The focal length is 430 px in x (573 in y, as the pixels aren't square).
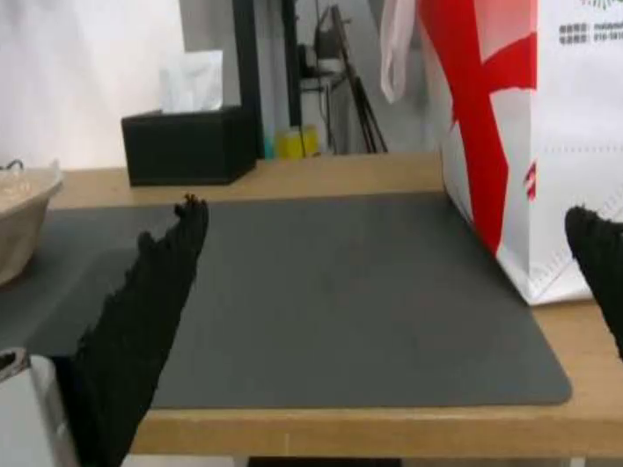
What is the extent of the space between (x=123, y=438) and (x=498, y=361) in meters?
0.277

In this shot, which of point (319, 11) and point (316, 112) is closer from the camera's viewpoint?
point (316, 112)

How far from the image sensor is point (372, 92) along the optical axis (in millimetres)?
3199

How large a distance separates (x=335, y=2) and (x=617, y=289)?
321.5 centimetres

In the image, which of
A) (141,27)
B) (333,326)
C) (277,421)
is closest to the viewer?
(277,421)

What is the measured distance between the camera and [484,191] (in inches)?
14.55

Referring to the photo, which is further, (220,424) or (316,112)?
(316,112)

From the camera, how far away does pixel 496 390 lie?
277mm

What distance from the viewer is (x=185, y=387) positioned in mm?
320

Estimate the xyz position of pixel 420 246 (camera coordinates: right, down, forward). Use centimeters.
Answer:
(12.3, 1.1, 47.6)

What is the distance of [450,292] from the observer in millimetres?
384

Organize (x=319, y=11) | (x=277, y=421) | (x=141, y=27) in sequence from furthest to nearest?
(x=319, y=11) → (x=141, y=27) → (x=277, y=421)

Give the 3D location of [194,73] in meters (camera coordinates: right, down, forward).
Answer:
(-0.221, -0.228, 0.829)

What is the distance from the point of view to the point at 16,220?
0.447m

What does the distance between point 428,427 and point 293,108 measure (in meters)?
1.348

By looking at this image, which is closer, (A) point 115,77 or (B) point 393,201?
(B) point 393,201

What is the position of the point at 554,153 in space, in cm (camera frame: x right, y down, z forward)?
(18.8, -4.6, 31.3)

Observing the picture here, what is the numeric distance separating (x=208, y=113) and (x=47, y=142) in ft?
1.593

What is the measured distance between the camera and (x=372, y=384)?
0.297 meters

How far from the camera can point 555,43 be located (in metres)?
0.300

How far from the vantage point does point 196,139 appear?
0.765 metres

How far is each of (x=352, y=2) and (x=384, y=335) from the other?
3001mm

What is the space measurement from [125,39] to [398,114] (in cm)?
268.4
